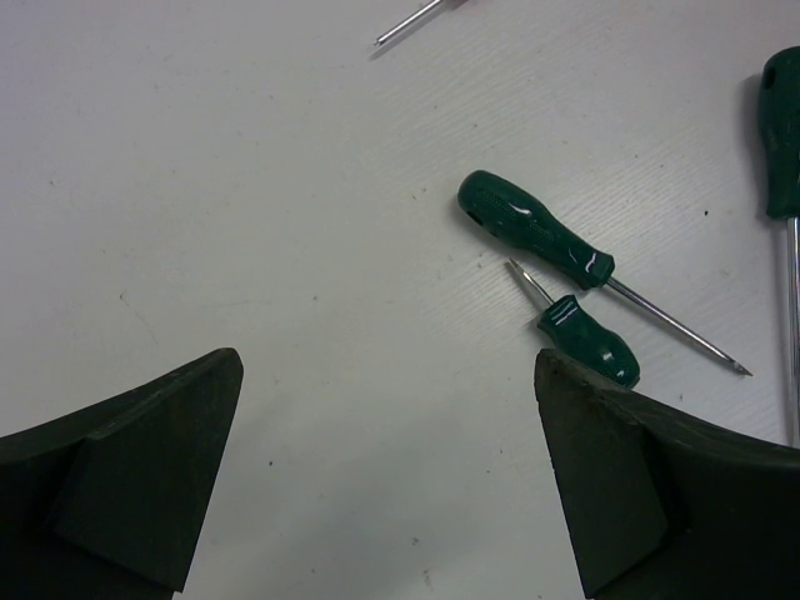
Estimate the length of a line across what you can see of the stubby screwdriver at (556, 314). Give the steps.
Actual span ~ 9.2 cm
Edges: (510, 272), (635, 385)
Span in the image = sqrt((635 - 510)**2 + (385 - 272)**2) = 169 px
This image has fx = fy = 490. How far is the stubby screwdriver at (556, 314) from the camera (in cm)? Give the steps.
Distance = focal length * actual span / span in the image = 490 * 9.2 / 169 = 26.7 cm
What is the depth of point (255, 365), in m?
0.29
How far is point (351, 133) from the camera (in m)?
0.31
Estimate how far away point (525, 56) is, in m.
0.30
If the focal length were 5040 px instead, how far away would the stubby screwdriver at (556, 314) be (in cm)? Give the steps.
Distance = focal length * actual span / span in the image = 5040 * 9.2 / 169 = 274.4 cm
